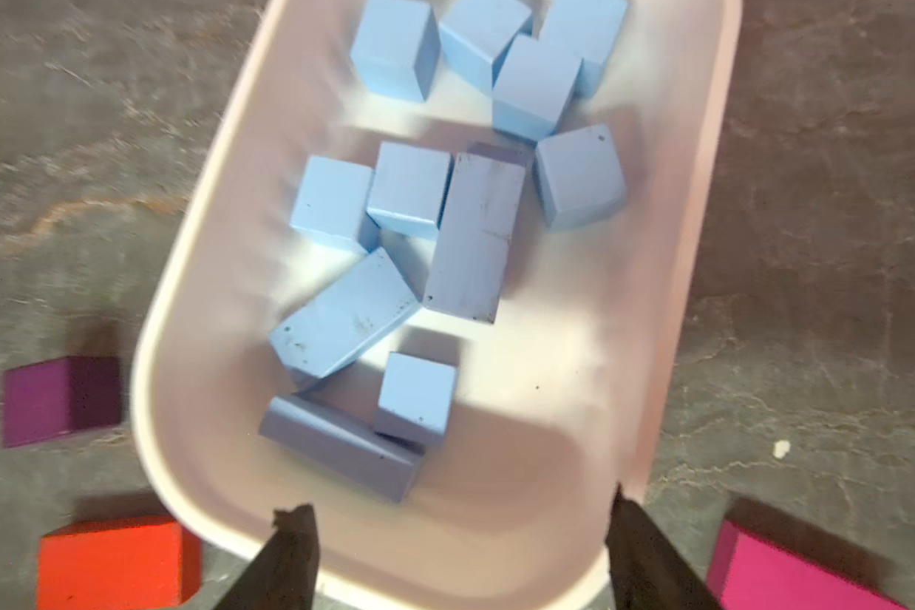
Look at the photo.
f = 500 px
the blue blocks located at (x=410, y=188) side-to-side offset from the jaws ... left by 2.1 centimetres
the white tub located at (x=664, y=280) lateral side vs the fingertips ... right
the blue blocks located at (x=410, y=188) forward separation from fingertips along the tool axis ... 12.8 centimetres
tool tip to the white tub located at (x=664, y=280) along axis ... 7.7 centimetres
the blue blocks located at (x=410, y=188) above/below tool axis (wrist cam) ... up by 2.0 centimetres
